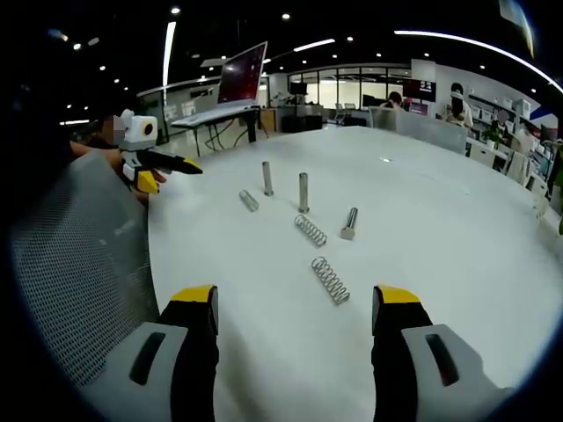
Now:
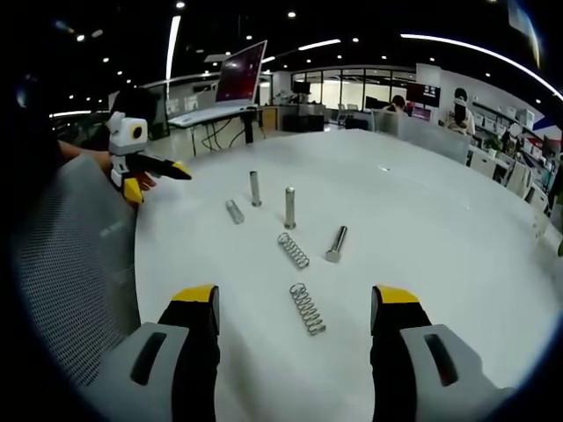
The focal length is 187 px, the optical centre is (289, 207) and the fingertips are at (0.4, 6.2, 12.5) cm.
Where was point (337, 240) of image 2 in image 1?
[350, 219]
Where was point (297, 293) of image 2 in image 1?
[319, 266]
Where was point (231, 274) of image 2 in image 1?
[249, 261]
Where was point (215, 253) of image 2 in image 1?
[233, 238]
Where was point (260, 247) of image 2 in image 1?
[276, 232]
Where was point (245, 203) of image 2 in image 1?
[258, 193]
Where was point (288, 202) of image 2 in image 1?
[302, 188]
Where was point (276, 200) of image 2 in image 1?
[286, 190]
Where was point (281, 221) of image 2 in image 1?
[294, 207]
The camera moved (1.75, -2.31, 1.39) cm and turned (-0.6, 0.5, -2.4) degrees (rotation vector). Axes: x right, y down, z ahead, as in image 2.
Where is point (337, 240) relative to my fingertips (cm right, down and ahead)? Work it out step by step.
Same point in image 1: (350, 219)
Lens distortion: small
With the camera's turn undone = (350, 219) rotated by (0.6, -0.5, 2.4) degrees = (348, 220)
Parallax in y = 220 − 240 = -20 px
Pixels from centre = 220 − 207 = 13 px
Depth = (focal length × move down − pixels from centre × move ahead) / parallax = (187 × (-2.31) − 13 × 1.39) / (-20) = (-431.97 − 18.07) / (-20) = -450.04 / (-20) = 22.5 cm
Right of the camera ≈ 6.1 cm
Down from the camera ≈ 4.1 cm
From the fingertips = (right, down, depth) − fingertips = (6.1, 4.1, 22.5) − (0.4, 6.2, 12.5) = (5.7, -2.1, 10.0) cm
Would closing now pinch that exact spot? no
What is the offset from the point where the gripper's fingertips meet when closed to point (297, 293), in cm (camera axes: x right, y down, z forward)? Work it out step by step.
Same point in image 1: (319, 266)
Lens distortion: too large to triangulate
Depth by eye ≈ 17.0 cm
Right of the camera ≈ 0.8 cm
Down from the camera ≈ 8.5 cm
From the fingertips = (right, down, depth) − fingertips = (0.8, 8.5, 17.0) − (0.4, 6.2, 12.5) = (0.4, 2.3, 4.5) cm
Would closing now pinch that exact spot? no
